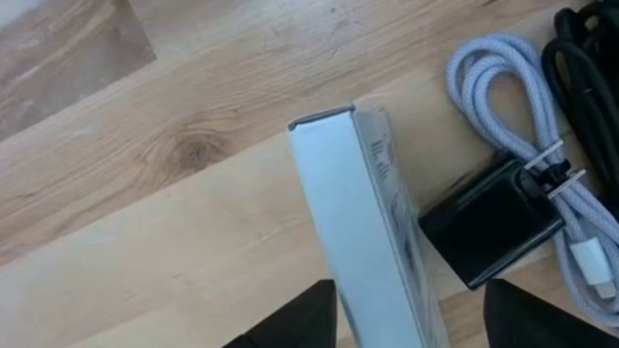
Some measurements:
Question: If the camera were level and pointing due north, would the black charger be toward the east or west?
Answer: East.

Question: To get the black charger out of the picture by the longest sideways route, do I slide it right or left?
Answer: Left.

